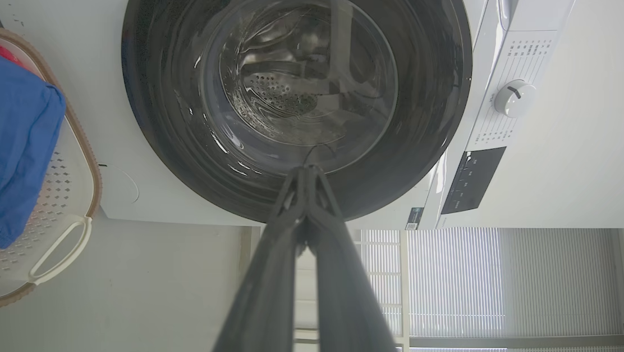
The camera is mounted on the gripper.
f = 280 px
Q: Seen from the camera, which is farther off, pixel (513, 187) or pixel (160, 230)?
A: pixel (160, 230)
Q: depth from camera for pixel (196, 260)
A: about 116.8 centimetres
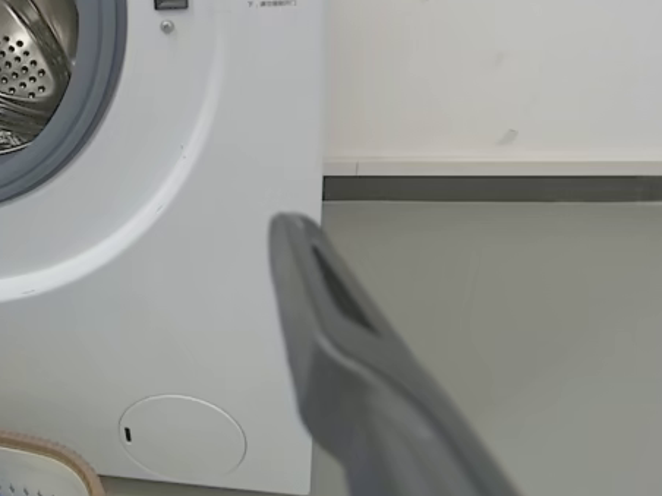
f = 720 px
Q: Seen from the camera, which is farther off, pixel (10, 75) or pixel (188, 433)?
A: pixel (10, 75)
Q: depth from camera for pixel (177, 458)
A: about 65.7 centimetres
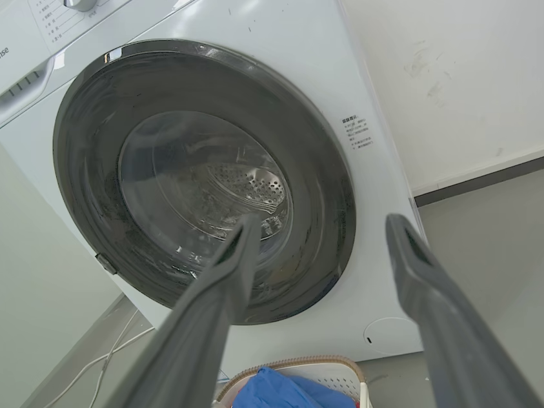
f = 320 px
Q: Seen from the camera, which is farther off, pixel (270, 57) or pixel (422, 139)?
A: pixel (422, 139)
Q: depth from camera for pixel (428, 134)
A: about 94.8 centimetres
